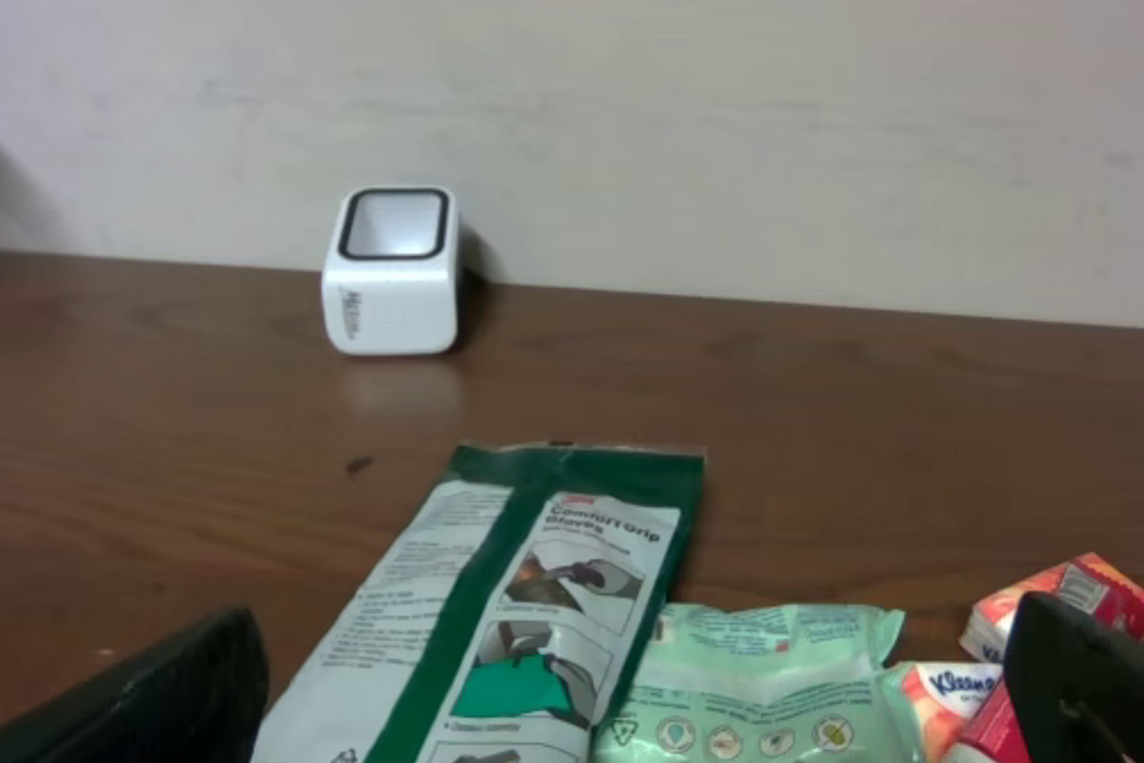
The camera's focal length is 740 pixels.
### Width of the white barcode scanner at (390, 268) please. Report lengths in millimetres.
roughly 87 millimetres

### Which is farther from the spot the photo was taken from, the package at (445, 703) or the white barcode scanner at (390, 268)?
the white barcode scanner

